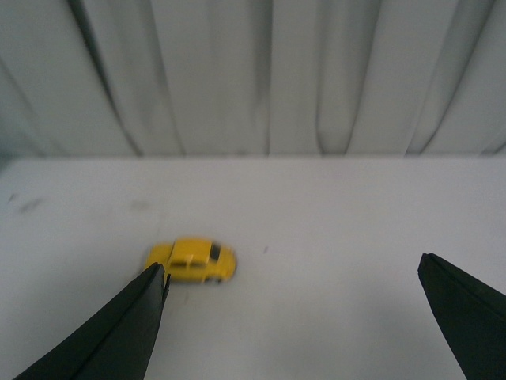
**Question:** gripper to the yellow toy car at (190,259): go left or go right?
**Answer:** left

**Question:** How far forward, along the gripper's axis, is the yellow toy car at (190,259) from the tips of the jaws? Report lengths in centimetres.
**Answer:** about 18.5 centimetres

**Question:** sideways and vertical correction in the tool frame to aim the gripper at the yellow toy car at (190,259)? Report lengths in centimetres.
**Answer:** left: 7.7 centimetres, down: 16.4 centimetres

